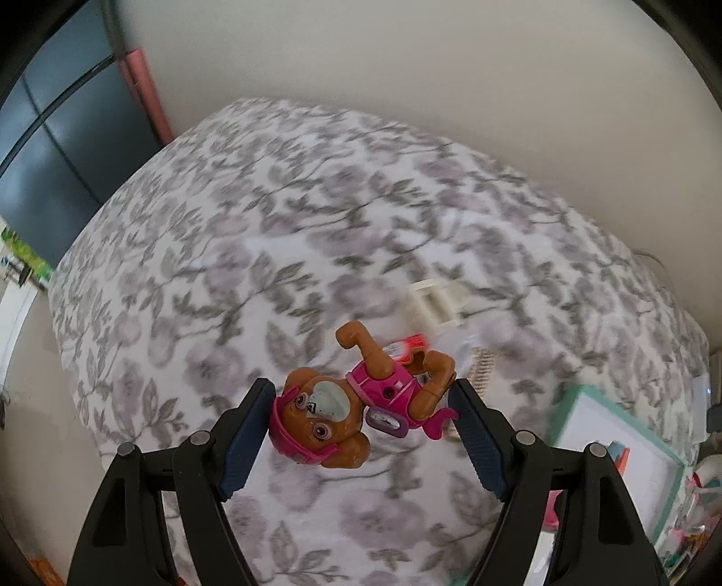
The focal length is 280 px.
Camera-to-pixel x=190, y=271 range? Answer in cm. Answer in JSON. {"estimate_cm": 29.2}
Kindly provide the distance between pixel x=190, y=271 and pixel x=391, y=166. Answer in cm. Answer in JSON. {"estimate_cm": 30.2}
Is pixel x=152, y=331 more remote from the camera than pixel x=327, y=88? Answer in JSON. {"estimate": false}
So which is further, pixel x=391, y=166 or pixel x=160, y=158? Answer in JSON. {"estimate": "pixel x=160, y=158"}
Give me the direct distance from pixel x=327, y=88 to pixel x=231, y=190. Answer in cm. Answer in JSON. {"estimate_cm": 32.3}
From this vantage point, how far off is pixel x=242, y=221? Answer in cm. Answer in JSON. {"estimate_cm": 32.3}
From where this photo was taken, how far away is pixel x=231, y=190? Answer in cm. Answer in JSON. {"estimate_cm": 35.3}
